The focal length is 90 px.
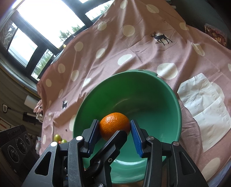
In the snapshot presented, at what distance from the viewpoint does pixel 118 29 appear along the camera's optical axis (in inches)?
14.86

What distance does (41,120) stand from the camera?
66.6 cm

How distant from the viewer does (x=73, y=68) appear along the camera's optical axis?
1.622 ft

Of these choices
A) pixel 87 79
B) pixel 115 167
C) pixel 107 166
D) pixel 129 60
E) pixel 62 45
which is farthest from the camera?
pixel 62 45

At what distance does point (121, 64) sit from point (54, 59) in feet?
1.933

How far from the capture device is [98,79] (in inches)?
14.30

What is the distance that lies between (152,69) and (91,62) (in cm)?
34.2

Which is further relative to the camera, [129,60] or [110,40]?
[110,40]

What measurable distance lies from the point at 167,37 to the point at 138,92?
0.315 m

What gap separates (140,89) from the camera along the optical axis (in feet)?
0.626

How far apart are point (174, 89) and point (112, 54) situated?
1.129 feet

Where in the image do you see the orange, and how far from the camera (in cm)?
(115, 122), 10.8 cm

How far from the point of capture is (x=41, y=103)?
0.692 m

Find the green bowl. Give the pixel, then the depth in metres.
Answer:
(177, 104), 0.094 metres

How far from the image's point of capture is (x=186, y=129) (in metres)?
0.125

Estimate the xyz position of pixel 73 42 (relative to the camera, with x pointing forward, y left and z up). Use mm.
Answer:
(463, 277, 379)

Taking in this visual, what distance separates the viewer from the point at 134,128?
0.319 feet

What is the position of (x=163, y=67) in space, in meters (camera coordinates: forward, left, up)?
(0.227, -0.145, 0.094)

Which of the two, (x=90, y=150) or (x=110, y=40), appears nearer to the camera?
(x=90, y=150)
